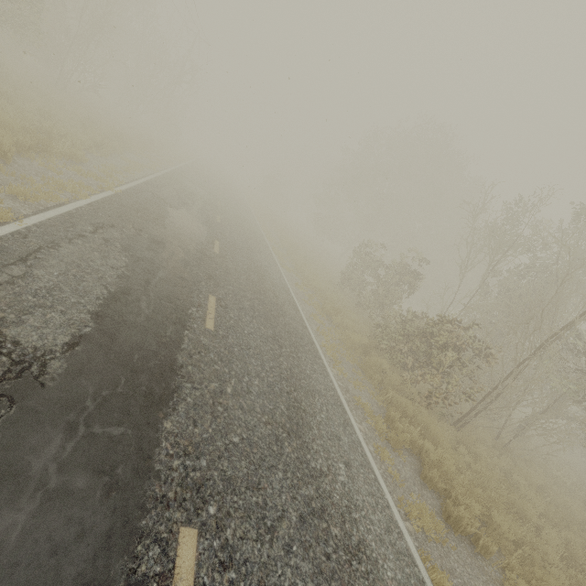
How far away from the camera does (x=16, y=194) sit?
20.0 ft

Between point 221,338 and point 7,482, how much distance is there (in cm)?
365

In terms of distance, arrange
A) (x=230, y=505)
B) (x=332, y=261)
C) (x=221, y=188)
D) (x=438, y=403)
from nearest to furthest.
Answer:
1. (x=230, y=505)
2. (x=438, y=403)
3. (x=221, y=188)
4. (x=332, y=261)

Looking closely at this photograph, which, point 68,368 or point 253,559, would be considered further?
point 68,368

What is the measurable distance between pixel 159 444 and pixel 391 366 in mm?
9480

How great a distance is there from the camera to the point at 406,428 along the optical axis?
7.73 m

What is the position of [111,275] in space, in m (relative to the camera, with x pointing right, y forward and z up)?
(-3.34, 5.38, 0.33)

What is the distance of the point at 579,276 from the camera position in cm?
1569

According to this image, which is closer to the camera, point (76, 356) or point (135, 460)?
point (135, 460)

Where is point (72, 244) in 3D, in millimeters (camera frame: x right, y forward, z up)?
(-4142, 5512, 904)

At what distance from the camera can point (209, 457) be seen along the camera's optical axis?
3455 millimetres

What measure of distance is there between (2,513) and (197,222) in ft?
36.1

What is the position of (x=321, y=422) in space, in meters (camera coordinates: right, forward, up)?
(0.55, 5.58, -2.47)

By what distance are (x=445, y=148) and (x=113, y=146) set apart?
30.7 meters

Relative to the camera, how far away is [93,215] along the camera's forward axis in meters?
7.11

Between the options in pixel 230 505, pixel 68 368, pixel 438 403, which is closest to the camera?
pixel 230 505

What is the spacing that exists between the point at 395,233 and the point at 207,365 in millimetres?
33909

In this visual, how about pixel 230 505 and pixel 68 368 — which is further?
pixel 68 368

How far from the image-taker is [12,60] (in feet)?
56.1

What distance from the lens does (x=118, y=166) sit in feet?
42.9

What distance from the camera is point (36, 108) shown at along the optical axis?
441 inches
